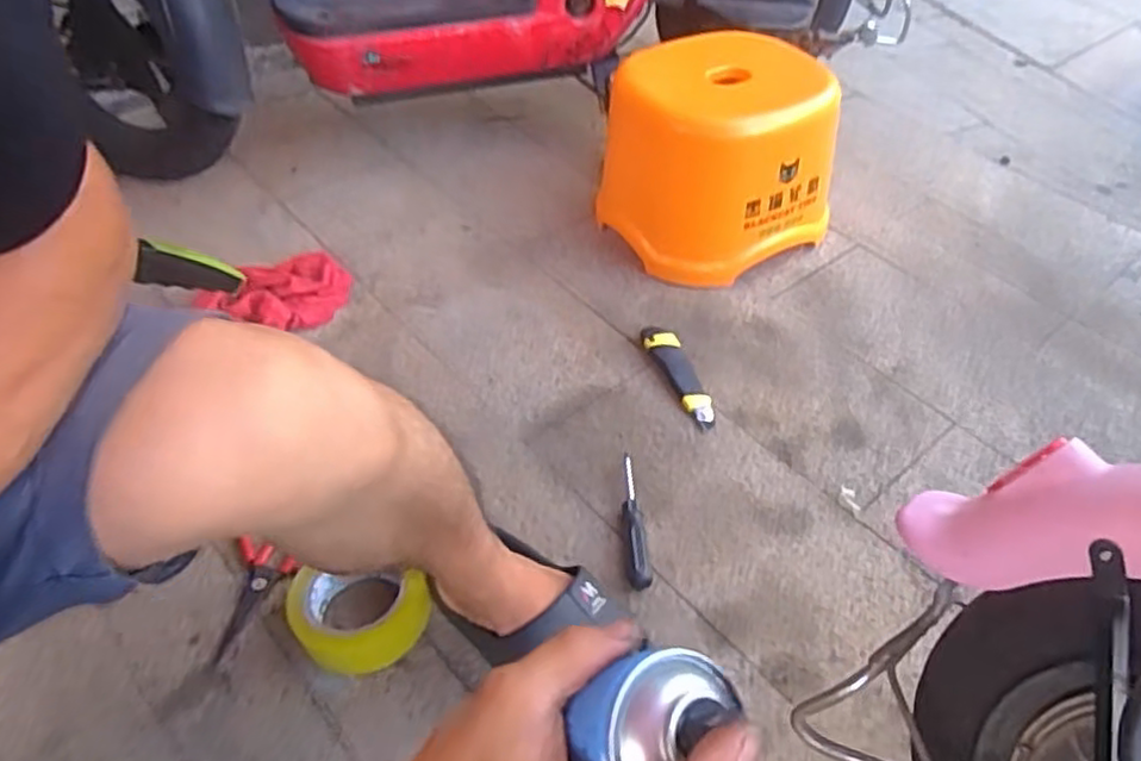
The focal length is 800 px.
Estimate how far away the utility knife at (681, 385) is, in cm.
95.8
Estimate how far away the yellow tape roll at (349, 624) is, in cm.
71.6
